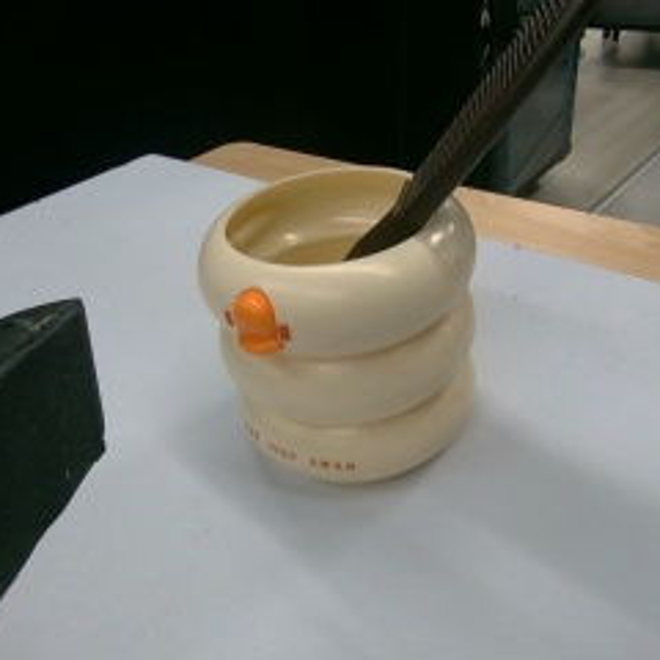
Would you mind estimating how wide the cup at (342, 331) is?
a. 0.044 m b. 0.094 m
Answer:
b. 0.094 m
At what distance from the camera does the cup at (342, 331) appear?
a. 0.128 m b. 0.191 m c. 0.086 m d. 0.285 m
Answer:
b. 0.191 m
